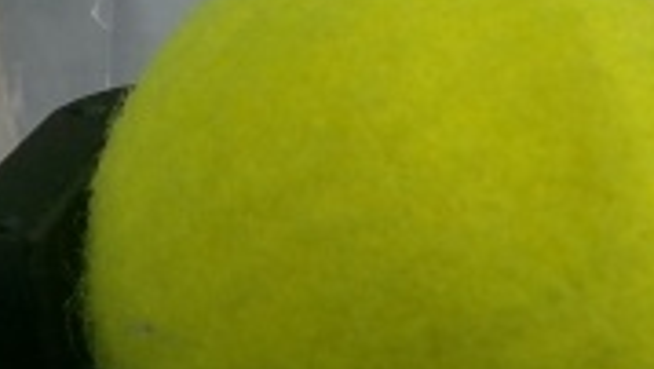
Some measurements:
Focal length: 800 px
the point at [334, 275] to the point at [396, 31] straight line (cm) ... 2
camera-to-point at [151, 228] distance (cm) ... 7
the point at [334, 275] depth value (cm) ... 6
